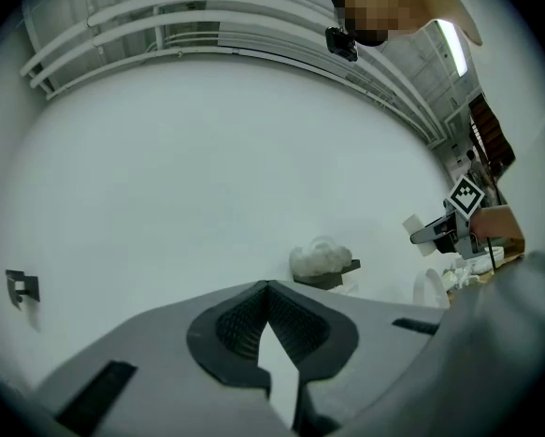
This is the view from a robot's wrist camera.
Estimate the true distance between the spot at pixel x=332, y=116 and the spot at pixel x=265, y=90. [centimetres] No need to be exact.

It comes to 39 centimetres.

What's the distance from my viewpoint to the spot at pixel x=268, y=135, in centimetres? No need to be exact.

I'd say 46 centimetres.

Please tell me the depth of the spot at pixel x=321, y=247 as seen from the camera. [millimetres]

Approximately 304 millimetres.

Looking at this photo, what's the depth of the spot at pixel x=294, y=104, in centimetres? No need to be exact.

58 centimetres, roughly.

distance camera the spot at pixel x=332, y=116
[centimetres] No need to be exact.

The camera is 65 centimetres from the spot at pixel x=332, y=116.

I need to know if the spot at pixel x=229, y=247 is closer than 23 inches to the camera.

Yep.

